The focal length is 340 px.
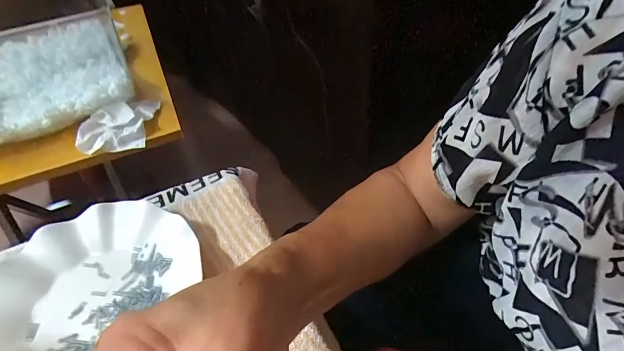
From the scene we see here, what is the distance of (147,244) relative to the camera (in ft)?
1.065

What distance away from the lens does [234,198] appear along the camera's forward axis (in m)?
0.372

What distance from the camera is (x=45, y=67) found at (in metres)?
0.557

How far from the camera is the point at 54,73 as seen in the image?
54.9 cm

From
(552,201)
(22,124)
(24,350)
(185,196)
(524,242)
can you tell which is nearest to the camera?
(552,201)

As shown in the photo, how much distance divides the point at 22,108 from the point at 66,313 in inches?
14.15

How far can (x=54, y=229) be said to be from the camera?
0.327m

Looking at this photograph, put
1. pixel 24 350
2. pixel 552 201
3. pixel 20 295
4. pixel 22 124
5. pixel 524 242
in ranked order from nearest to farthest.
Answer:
pixel 552 201, pixel 524 242, pixel 24 350, pixel 20 295, pixel 22 124

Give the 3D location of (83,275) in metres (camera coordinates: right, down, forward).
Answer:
(-0.209, 0.091, 0.313)

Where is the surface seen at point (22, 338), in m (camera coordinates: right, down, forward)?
(-0.231, 0.130, 0.275)

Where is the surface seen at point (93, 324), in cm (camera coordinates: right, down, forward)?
(-17.8, 12.1, 28.0)

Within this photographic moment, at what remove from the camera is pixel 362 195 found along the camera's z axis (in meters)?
0.295

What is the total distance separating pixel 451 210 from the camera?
0.989 feet

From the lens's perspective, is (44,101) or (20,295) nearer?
(20,295)

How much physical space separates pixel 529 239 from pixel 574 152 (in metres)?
0.068

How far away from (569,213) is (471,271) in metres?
0.232

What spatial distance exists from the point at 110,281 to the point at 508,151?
13.34 inches

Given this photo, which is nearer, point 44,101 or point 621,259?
point 621,259

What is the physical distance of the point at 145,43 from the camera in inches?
37.19

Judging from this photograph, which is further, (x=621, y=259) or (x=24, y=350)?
(x=24, y=350)

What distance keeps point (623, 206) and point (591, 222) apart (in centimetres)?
1.9

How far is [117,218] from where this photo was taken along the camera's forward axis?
0.341 metres

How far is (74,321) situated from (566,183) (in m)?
0.375
